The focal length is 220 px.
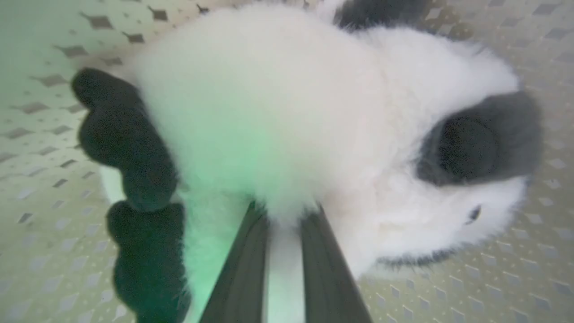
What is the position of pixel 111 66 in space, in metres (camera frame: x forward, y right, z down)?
(0.086, -0.070, -0.036)

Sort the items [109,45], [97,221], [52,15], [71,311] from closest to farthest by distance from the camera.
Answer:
[52,15]
[109,45]
[71,311]
[97,221]

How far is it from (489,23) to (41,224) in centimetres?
26.0

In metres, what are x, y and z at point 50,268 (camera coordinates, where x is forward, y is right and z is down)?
(0.102, -0.117, 0.057)

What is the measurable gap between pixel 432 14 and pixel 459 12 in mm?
17

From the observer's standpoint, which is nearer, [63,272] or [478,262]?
[63,272]

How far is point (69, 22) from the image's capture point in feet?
0.207

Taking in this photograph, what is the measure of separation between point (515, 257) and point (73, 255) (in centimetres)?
25.5

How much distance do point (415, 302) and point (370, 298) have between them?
0.106 feet

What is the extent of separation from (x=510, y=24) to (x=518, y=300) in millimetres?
150

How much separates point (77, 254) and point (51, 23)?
11.8 centimetres

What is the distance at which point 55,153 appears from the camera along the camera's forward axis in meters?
0.103

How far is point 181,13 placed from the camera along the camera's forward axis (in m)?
0.086

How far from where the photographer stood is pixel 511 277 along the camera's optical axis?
12.0 centimetres

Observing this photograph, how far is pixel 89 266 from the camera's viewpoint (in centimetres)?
11.9

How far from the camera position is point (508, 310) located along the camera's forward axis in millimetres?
111

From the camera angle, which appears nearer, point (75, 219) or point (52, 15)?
point (52, 15)

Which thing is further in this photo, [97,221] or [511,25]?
[97,221]

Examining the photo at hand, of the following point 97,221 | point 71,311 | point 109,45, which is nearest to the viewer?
point 109,45

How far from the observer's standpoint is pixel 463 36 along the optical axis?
13.2 centimetres

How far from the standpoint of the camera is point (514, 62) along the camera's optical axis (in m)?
0.116

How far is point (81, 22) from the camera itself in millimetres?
66

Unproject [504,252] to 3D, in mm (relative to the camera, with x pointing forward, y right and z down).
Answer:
(129, 138, 61)
